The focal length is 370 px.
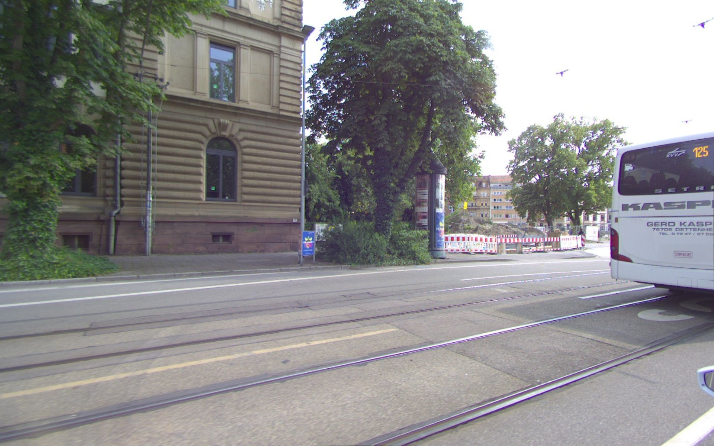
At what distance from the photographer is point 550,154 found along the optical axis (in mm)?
60639

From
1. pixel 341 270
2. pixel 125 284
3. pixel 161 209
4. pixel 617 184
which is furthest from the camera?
pixel 161 209

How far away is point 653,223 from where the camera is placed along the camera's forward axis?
6.96m

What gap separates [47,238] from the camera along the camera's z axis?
10216 mm

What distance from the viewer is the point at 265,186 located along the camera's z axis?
62.1 ft

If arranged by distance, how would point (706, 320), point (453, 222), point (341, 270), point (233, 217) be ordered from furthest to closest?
point (453, 222) → point (233, 217) → point (341, 270) → point (706, 320)

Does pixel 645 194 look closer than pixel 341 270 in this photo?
Yes

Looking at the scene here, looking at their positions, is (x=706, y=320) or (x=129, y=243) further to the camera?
(x=129, y=243)

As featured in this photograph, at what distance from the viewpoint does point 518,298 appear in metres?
7.39

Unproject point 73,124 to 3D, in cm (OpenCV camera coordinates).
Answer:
(-821, -280, 1051)

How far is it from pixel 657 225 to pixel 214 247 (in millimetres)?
16413

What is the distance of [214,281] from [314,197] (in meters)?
14.2

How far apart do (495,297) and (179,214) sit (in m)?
14.4

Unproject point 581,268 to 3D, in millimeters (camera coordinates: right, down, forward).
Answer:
(7807, 1460, 12873)

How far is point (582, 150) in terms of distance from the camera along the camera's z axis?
63419 millimetres

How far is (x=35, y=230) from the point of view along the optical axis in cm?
994

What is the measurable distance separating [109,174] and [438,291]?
49.0ft

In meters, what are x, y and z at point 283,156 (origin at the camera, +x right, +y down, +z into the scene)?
(-4.06, -3.52, 19.44)

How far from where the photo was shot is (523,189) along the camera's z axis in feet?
212

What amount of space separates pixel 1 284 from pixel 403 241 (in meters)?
13.0

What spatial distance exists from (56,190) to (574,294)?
1360 centimetres

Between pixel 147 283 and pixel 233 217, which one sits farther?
pixel 233 217

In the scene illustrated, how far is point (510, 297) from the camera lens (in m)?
7.54
